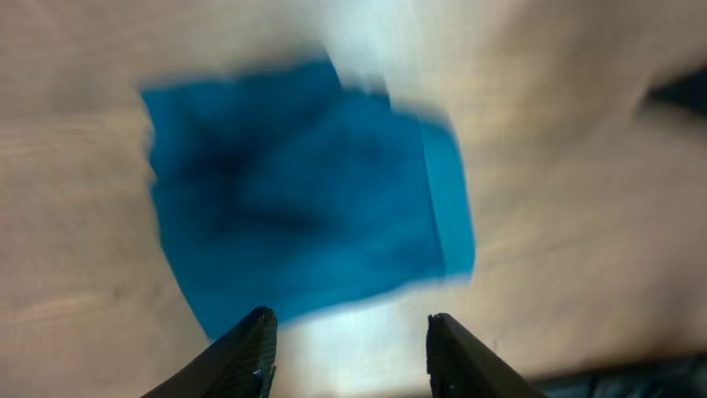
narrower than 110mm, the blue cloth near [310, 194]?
nope
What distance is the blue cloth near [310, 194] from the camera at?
~325mm
